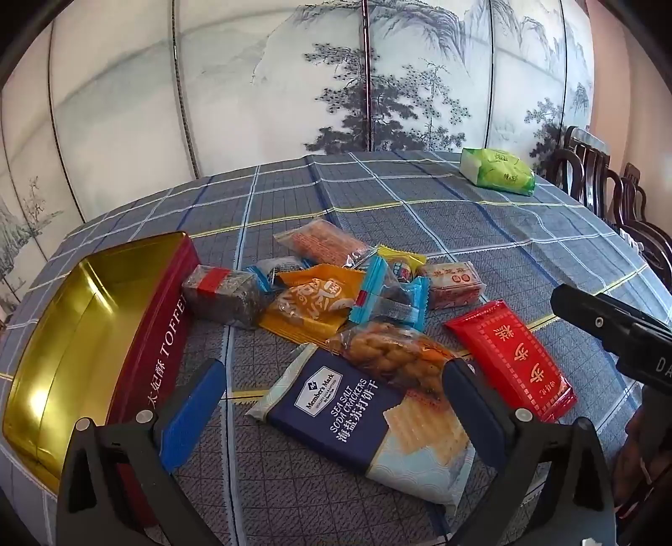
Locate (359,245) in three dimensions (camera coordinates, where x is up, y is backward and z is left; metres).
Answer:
(0.034, -0.219, -0.021)

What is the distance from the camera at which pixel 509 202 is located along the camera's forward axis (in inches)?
13.39

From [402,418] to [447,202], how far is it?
29.8 centimetres

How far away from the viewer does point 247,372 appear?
0.515ft

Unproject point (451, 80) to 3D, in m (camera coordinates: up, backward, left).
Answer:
(0.635, -0.552, -0.362)

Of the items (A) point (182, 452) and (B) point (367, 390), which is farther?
(B) point (367, 390)

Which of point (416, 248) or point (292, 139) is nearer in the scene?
point (416, 248)

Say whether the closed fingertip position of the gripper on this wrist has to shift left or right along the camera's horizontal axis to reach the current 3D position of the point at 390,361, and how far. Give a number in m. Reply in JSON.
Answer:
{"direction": "right", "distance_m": 0.031}

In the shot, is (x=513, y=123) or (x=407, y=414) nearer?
(x=407, y=414)

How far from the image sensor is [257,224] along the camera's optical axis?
0.989 ft

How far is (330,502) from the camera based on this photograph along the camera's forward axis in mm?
97

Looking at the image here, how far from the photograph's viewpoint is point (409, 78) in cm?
53.4

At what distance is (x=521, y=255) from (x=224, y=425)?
32.1 centimetres

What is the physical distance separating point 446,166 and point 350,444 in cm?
53.4

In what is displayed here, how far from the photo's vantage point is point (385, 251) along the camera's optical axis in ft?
0.708

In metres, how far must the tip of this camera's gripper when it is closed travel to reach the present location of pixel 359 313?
0.037

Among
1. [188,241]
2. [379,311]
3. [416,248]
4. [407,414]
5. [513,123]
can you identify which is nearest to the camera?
[407,414]

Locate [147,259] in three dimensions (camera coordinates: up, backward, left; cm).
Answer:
(2.7, -21.8, 19.6)

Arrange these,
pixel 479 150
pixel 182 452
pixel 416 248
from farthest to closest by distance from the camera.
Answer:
pixel 479 150
pixel 416 248
pixel 182 452

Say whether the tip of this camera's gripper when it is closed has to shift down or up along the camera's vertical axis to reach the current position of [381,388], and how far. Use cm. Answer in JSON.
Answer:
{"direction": "down", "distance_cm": 2.2}

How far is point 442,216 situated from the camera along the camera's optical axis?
0.297m

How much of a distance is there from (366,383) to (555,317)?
0.186m

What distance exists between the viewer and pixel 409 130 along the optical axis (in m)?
0.649

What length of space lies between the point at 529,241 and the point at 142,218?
0.617 m

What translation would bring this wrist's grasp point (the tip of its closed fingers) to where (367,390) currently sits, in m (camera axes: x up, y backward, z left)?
(-0.023, -0.002, -0.018)

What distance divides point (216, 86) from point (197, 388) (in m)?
0.710

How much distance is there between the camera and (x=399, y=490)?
0.099 metres
